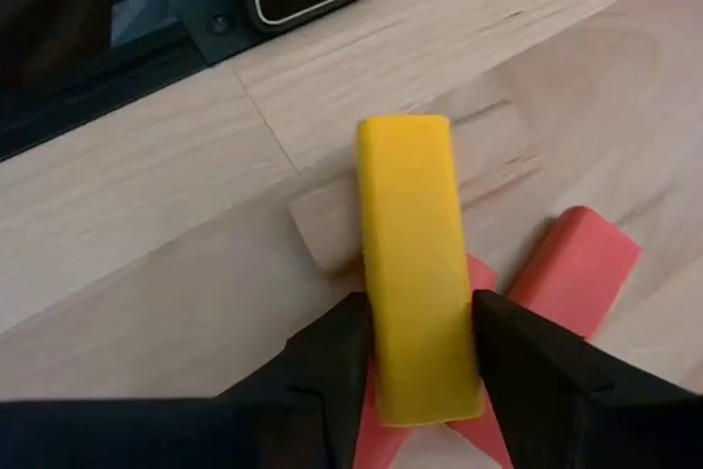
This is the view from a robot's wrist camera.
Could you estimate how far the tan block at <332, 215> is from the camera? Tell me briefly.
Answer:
11.0 cm.
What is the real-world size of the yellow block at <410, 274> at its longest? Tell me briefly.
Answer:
close to 7.1 cm
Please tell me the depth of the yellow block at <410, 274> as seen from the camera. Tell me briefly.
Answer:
Looks like 9.7 cm.
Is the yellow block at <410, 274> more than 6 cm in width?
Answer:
No
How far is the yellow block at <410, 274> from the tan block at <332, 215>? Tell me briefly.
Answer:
Looks like 2.8 cm.
